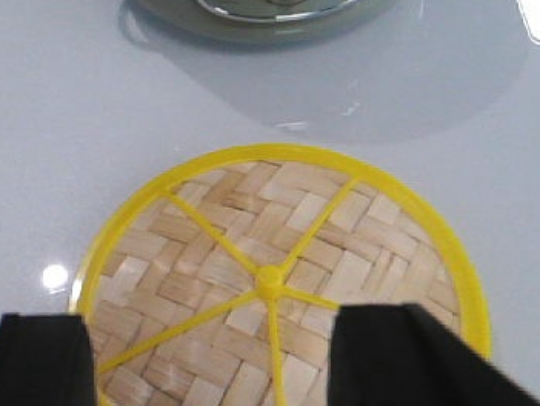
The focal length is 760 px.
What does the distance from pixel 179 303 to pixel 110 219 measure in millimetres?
79

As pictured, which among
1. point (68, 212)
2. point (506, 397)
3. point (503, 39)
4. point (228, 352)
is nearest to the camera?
point (506, 397)

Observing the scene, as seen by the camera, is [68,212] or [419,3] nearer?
[68,212]

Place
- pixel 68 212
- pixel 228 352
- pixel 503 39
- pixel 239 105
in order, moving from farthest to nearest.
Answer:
pixel 503 39
pixel 239 105
pixel 68 212
pixel 228 352

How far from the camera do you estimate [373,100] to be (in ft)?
1.702

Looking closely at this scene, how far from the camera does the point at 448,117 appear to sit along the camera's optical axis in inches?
20.09

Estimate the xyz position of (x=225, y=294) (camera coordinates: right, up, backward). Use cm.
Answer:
(-2.3, -4.7, -39.4)

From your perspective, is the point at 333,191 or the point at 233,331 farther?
the point at 333,191

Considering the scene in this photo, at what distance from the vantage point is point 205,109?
1.683 feet

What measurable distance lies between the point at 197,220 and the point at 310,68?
167 mm

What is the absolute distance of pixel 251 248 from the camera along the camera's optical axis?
16.11 inches

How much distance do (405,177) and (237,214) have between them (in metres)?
0.118

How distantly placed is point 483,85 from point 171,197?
23.1 cm

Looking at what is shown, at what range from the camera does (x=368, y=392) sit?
9.4cm

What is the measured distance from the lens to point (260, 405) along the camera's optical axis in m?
0.371

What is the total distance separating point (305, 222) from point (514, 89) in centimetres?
19.6

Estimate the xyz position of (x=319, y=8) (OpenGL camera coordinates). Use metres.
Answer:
(0.032, 0.125, -0.485)

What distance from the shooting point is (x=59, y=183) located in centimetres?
47.7

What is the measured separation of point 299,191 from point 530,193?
143 mm

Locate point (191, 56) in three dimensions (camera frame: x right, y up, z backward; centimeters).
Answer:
(-5.7, 10.7, -54.2)

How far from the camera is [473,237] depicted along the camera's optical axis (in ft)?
1.507

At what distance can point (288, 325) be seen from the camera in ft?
1.262

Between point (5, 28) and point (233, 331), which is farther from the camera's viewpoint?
point (5, 28)
